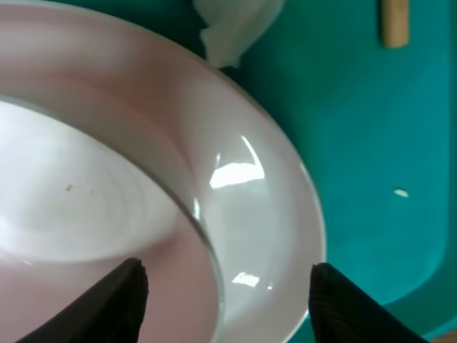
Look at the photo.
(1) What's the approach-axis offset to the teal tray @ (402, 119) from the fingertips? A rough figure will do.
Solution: about 4 centimetres
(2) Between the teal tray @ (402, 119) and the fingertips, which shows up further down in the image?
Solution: the fingertips
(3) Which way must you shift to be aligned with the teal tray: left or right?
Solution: right
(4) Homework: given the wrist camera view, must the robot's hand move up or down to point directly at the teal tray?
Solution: up
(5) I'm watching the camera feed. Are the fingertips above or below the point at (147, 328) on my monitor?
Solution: above
